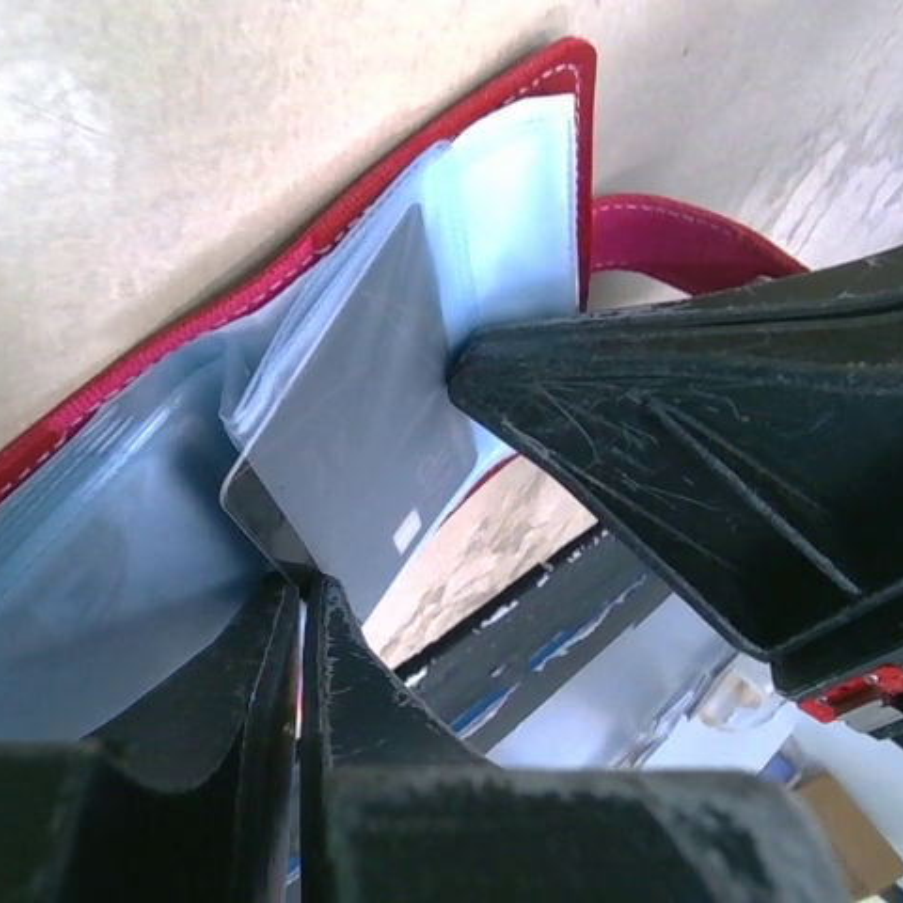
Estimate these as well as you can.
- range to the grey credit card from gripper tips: 2.3 cm
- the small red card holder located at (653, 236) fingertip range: 10.3 cm
